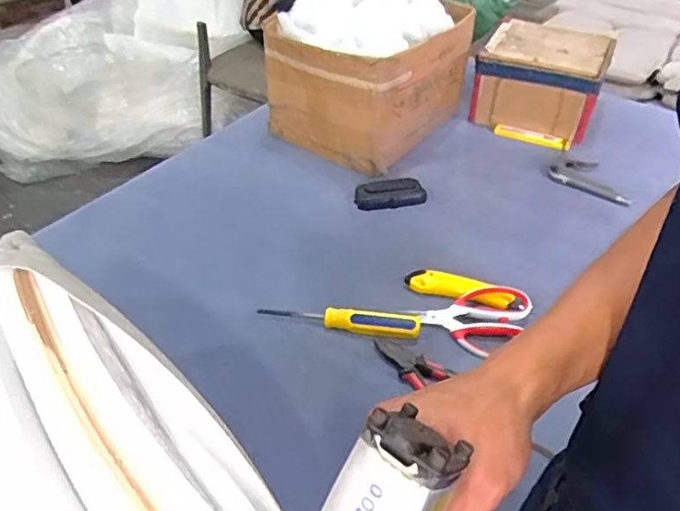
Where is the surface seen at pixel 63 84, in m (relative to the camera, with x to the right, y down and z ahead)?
(-1.143, -0.704, 2.401)

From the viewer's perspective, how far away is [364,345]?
685 mm

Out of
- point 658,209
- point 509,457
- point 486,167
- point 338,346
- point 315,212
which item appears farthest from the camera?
point 486,167

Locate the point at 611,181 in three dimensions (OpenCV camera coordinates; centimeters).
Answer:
(45.3, -12.3, 97.6)

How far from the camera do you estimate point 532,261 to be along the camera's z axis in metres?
0.833

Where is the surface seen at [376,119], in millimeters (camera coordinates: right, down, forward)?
(55, -207, 893)

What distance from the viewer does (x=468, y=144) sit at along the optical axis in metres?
1.054

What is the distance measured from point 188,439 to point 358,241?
535 millimetres

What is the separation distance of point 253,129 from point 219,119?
3.753 feet

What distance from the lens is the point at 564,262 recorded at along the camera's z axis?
84.0 centimetres

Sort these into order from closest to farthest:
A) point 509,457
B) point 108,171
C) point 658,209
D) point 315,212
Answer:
point 509,457, point 658,209, point 315,212, point 108,171

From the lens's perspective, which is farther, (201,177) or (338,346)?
(201,177)

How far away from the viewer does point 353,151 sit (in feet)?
3.181

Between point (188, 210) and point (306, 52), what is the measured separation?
307 millimetres

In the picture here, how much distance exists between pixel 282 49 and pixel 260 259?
349 millimetres

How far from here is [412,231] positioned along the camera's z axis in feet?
2.843

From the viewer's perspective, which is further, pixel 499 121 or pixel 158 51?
pixel 158 51

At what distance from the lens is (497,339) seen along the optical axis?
2.273ft

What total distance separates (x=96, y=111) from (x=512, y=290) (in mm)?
2084

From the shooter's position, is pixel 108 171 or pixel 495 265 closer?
pixel 495 265

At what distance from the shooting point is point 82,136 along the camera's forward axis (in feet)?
7.543

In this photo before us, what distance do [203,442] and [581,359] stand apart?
0.754 feet

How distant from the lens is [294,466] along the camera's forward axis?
0.577 meters
